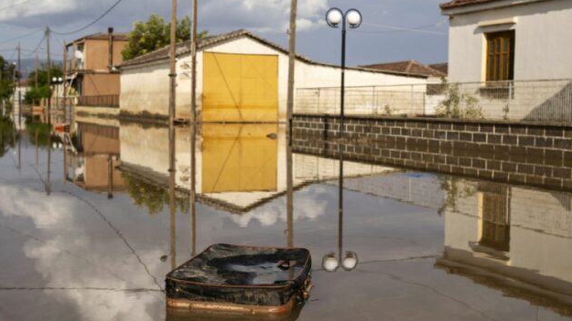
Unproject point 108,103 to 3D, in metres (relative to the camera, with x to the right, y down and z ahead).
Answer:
(-13.83, -4.43, 55.01)

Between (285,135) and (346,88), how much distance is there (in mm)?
5301

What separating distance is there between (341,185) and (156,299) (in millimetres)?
7578

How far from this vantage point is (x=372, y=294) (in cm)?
530

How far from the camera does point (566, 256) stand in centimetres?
665

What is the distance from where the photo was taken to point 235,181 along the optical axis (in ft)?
42.5

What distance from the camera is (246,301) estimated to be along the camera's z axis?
4788mm

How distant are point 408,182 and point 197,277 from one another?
8.18 m

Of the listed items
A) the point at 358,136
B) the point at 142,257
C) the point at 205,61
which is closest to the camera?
the point at 142,257

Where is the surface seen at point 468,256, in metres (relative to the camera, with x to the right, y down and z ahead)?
(1.71, 0.90, 6.64)

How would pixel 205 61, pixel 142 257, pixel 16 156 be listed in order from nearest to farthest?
pixel 142 257, pixel 16 156, pixel 205 61

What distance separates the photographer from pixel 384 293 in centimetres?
533

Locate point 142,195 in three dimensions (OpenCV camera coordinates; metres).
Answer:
(-2.21, 0.53, 10.88)

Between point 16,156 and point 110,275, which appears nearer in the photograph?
point 110,275

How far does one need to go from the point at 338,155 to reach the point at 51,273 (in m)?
13.6

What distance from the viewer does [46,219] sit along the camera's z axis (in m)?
8.60

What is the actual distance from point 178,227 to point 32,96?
76624 millimetres

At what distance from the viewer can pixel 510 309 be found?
4925 mm

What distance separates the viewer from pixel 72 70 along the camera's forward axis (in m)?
69.2

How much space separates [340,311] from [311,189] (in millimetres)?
6916

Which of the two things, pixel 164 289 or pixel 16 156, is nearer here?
pixel 164 289

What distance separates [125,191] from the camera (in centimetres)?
1137

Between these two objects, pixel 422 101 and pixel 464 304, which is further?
pixel 422 101
